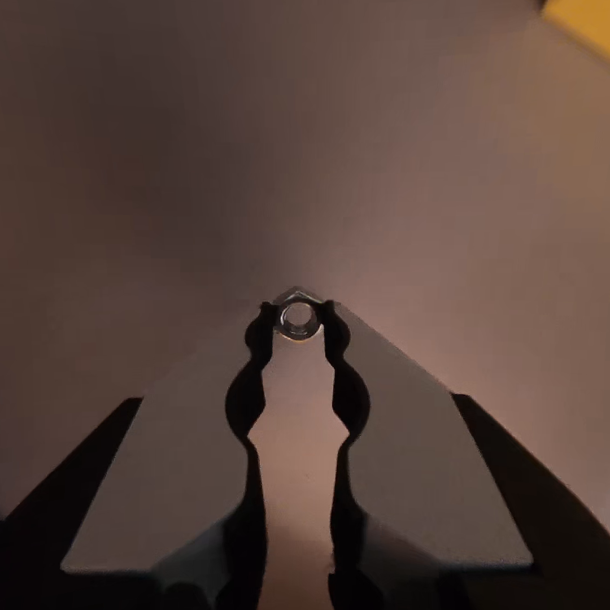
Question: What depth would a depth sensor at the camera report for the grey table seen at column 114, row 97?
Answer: Around 8.2 inches.

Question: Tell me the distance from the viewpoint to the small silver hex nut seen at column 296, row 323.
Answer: 6.1 inches or so.

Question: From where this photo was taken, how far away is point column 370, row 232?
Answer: Point column 370, row 232 sits about 9.0 inches away.

